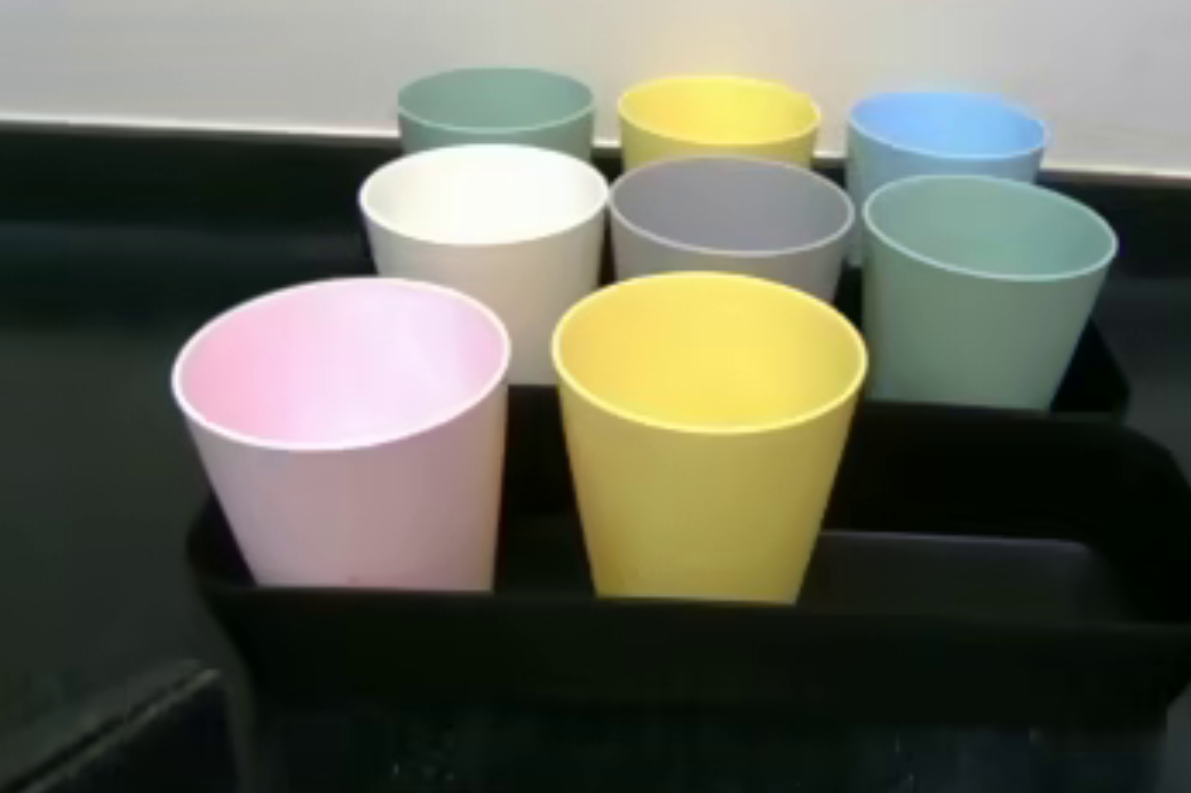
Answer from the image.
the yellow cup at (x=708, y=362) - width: 0.07 metres
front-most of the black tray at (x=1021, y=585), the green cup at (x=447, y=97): The black tray
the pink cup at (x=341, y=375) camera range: 0.30 metres
